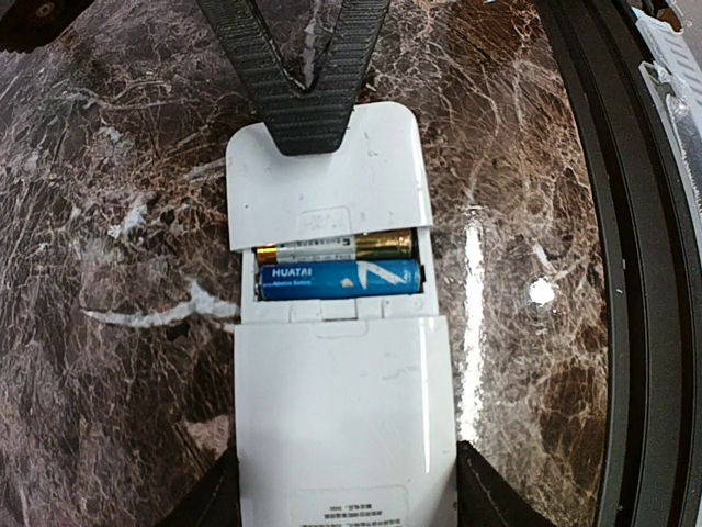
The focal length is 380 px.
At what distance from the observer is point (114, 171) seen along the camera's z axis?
127 millimetres

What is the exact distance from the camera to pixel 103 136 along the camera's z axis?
13.4cm

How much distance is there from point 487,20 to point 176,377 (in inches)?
7.93

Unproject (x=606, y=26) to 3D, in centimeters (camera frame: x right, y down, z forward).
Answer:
(15.4, -13.9, 15.1)

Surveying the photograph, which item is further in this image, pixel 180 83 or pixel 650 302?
pixel 180 83

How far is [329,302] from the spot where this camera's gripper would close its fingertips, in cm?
4.5

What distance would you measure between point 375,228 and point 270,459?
63 millimetres

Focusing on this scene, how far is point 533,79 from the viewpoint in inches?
5.35

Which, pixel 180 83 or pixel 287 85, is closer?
pixel 287 85

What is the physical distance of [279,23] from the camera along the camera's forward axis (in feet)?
0.49

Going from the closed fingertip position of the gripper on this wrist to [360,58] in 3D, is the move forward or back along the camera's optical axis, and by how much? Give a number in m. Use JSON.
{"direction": "back", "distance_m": 0.017}

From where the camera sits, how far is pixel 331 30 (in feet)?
0.48

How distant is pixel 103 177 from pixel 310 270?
9.9 cm

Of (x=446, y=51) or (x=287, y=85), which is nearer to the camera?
(x=287, y=85)

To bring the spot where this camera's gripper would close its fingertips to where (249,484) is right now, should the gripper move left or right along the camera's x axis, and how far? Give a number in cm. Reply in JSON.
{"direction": "left", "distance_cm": 2.5}

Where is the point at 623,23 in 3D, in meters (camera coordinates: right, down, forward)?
(0.175, -0.149, 0.153)

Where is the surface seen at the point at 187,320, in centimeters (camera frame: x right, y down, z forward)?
(-4.8, 1.7, 11.0)

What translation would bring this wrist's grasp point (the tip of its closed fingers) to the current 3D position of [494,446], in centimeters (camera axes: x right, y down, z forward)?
(4.2, -0.1, 0.3)

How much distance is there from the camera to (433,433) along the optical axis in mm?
82

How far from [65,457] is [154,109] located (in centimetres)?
14.0

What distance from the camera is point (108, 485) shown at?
0.305 ft

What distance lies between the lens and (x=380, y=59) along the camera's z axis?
0.456ft

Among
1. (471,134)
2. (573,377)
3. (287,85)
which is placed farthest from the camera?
(471,134)

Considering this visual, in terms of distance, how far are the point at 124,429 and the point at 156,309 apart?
0.136ft

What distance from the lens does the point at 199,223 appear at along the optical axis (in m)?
0.12

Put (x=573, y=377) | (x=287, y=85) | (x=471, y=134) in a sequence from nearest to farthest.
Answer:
(x=287, y=85) < (x=573, y=377) < (x=471, y=134)
